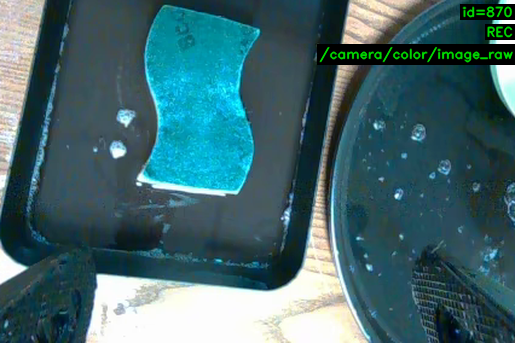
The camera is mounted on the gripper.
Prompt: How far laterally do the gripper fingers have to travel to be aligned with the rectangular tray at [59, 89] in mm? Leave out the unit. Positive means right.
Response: -129

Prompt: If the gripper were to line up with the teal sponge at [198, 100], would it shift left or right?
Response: left

